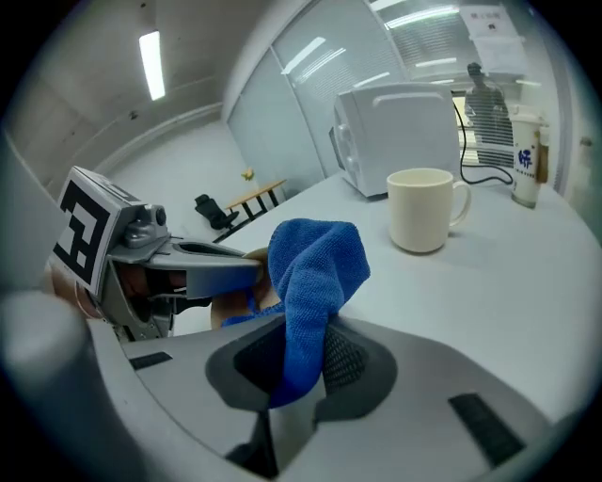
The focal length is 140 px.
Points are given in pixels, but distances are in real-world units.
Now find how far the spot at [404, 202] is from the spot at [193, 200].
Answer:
Around 3.591 meters.
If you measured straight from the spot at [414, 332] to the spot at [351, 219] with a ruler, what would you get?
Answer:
They're about 0.238 meters apart.
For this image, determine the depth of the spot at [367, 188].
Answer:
I'd estimate 0.298 meters.
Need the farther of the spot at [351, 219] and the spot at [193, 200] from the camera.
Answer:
The spot at [193, 200], I'd say.
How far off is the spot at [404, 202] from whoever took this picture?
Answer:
Roughly 0.135 meters.
